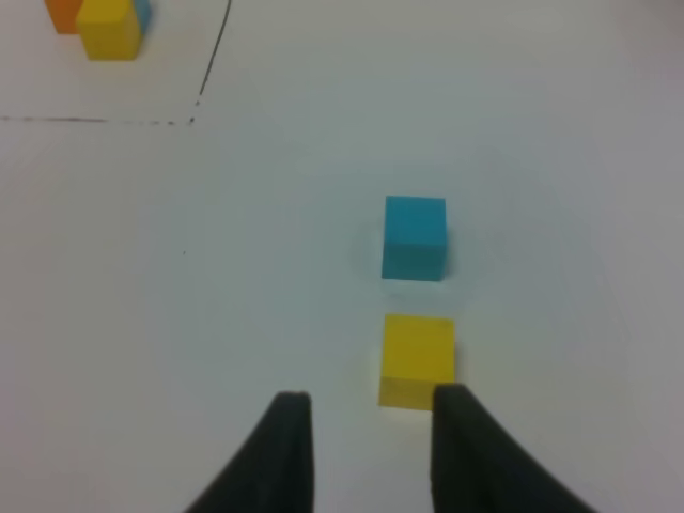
To get my fingers lined up with the blue cube at (416,237), which way and how far do I move sideways? Reply in plain English. Answer: 5.1 centimetres right.
Are my finger tips less than 53 centimetres off from the yellow cube at (418,358)? (yes/no) Answer: yes
If I'm looking through this camera, how far away is the blue cube at (416,237)? Reply in plain English. Answer: It's about 40.3 centimetres away.
